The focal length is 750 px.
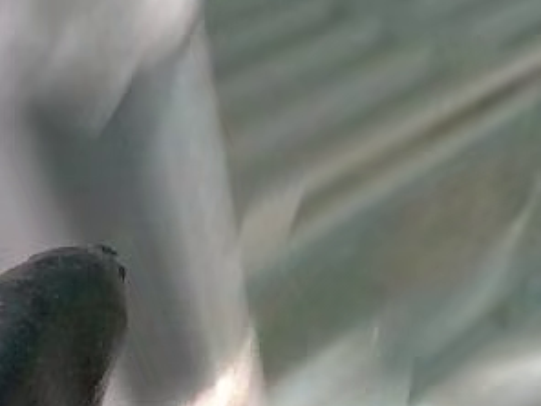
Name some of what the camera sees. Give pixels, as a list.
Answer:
- bottom glass shelf (454, 37)

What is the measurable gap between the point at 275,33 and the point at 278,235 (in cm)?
10.7

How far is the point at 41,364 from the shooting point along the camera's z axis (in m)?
0.072

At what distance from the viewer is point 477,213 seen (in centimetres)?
40.1

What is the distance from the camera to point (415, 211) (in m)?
0.353

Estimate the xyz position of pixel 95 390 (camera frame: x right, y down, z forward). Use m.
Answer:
(-0.021, 0.023, 0.091)

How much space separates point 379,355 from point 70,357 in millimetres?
353

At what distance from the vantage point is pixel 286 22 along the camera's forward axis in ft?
1.151

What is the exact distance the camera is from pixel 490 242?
1.430 ft

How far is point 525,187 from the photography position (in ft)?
1.385

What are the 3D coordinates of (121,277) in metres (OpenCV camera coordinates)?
(-0.021, 0.010, 0.104)

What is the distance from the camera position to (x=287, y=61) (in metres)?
0.328

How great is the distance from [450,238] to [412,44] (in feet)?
0.376

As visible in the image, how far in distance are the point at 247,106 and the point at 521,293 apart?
303 mm

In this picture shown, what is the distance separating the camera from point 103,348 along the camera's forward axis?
9.3 cm
